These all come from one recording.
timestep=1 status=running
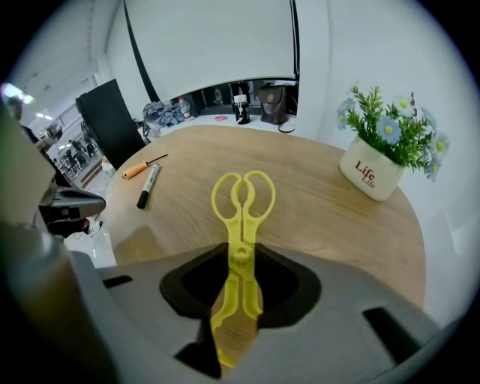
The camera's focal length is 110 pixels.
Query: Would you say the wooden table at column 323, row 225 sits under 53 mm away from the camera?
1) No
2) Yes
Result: 1
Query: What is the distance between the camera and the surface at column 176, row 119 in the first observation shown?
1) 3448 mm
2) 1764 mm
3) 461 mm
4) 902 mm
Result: 4
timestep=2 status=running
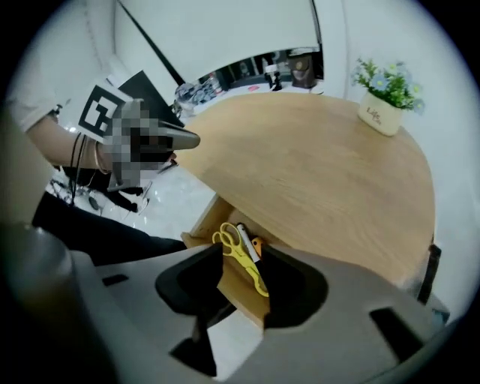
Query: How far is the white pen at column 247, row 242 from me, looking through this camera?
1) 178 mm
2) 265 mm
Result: 2
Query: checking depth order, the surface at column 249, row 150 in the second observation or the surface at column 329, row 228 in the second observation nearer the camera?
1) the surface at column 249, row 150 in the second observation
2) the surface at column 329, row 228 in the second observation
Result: 2
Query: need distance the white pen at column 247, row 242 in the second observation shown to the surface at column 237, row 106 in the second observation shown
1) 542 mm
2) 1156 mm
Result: 1
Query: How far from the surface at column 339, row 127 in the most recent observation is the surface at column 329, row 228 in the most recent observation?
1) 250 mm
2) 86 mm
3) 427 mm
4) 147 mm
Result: 1
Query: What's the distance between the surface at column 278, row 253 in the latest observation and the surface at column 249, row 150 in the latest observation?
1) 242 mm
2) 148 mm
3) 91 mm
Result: 1
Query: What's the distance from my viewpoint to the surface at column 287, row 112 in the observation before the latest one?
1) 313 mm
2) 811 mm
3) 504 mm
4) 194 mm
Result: 3
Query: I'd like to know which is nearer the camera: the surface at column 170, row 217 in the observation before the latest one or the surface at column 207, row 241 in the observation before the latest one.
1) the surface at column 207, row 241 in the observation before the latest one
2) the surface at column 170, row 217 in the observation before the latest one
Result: 1
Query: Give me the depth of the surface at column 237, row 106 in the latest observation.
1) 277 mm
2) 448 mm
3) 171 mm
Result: 2
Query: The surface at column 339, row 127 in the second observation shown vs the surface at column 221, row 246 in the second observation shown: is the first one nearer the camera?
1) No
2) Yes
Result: 1
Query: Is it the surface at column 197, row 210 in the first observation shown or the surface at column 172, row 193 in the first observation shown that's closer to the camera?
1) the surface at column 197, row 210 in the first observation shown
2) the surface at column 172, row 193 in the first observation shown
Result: 1
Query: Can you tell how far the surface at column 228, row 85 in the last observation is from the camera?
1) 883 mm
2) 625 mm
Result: 1
